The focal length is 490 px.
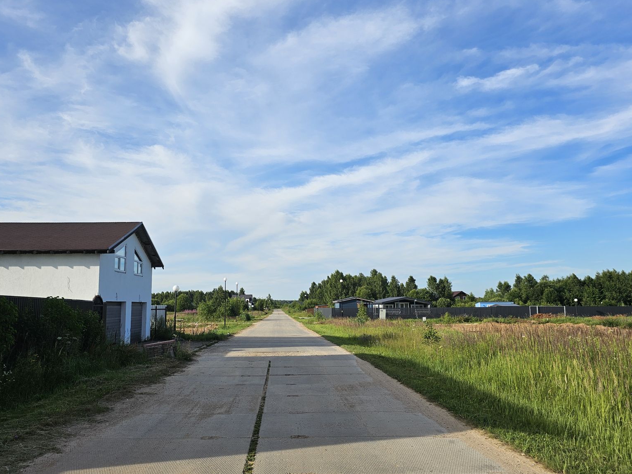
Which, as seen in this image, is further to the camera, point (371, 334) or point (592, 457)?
point (371, 334)

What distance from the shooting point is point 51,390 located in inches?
356

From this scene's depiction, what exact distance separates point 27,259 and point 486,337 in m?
17.1

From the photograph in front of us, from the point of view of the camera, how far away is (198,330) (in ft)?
108

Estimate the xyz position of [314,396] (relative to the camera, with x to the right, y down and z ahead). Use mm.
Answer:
(-44, 3170, 9553)

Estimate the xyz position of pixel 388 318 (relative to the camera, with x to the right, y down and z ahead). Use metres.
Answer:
(7.62, 8.62, 51.29)

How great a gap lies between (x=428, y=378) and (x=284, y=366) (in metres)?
4.71

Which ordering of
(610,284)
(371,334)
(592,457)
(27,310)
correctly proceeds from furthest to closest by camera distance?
(610,284) > (371,334) > (27,310) > (592,457)

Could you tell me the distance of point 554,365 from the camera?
9.29 metres

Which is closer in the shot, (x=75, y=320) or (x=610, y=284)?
(x=75, y=320)

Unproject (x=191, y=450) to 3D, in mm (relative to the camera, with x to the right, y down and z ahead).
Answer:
(-1495, 2566, 5696)

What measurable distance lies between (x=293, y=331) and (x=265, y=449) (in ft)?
98.9

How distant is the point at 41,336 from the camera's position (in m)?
10.7

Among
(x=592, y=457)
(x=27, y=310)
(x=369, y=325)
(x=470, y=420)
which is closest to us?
(x=592, y=457)

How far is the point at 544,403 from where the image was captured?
7.80 metres

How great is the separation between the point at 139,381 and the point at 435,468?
796 centimetres

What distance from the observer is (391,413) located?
7.99m

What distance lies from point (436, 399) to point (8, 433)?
7.06 meters

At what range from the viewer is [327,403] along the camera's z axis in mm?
8847

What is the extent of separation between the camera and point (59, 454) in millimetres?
5449

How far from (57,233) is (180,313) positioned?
187 ft

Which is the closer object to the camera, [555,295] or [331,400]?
[331,400]

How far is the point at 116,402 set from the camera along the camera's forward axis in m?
8.68
